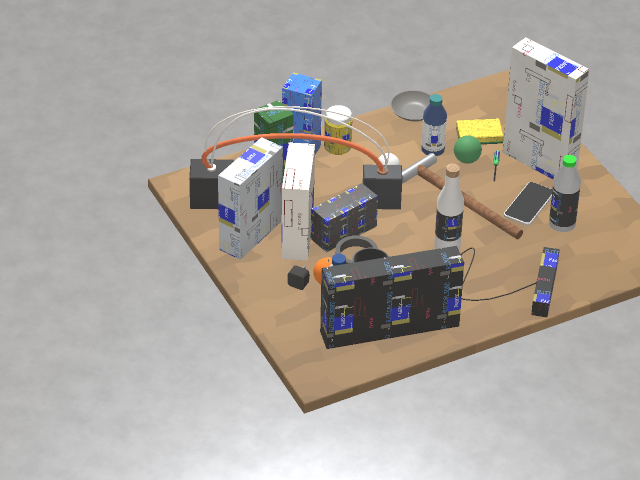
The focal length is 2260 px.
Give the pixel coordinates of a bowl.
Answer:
(410, 104)

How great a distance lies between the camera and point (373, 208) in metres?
5.146

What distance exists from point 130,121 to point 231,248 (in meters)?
1.696

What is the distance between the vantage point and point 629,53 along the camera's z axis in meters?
7.001

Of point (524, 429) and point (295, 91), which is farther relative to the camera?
point (524, 429)

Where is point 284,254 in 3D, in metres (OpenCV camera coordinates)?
(-0.080, 0.033, 5.094)

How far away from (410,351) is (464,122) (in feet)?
2.567

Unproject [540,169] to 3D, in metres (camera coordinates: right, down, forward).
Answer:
(0.522, -0.167, 5.340)

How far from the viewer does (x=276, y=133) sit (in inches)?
202.12

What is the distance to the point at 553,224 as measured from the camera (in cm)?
518.8

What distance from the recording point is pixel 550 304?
500.6cm

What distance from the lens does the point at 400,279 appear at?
15.767ft

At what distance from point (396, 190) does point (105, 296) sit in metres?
1.236

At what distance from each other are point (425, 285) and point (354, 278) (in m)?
0.165

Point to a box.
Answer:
[544,107]

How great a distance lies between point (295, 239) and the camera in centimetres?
506.1

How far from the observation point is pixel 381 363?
4.858 metres

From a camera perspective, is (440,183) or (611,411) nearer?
(440,183)

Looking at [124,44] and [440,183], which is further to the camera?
[124,44]
